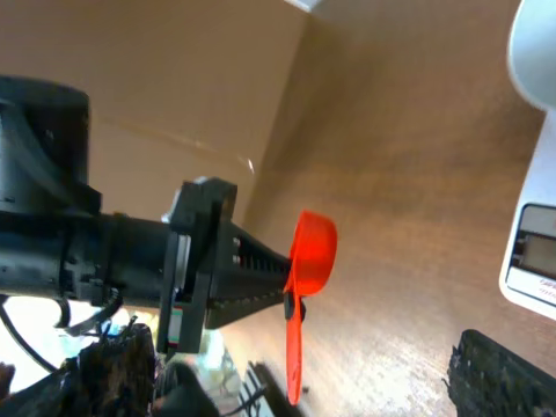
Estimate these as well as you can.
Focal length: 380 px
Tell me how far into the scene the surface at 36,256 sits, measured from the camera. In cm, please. 21.8 cm
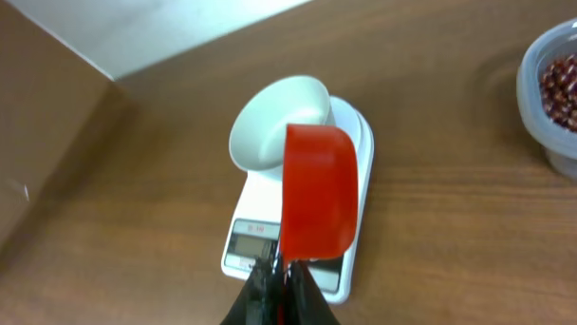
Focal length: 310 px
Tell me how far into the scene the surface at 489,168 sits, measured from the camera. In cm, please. 27.1 cm
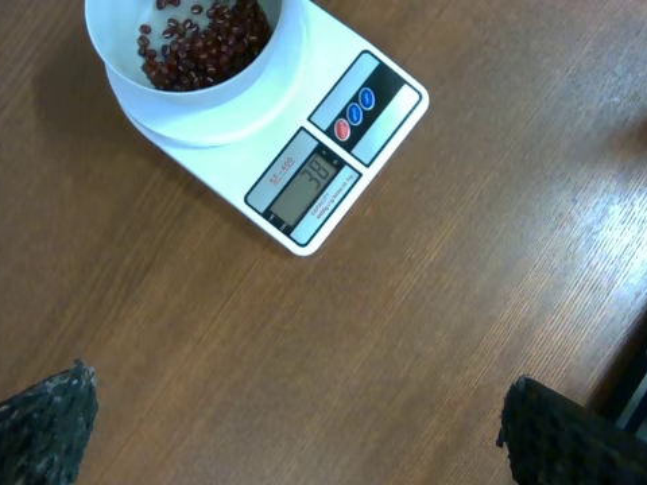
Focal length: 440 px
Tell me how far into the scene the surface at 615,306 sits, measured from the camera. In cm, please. 31.9 cm
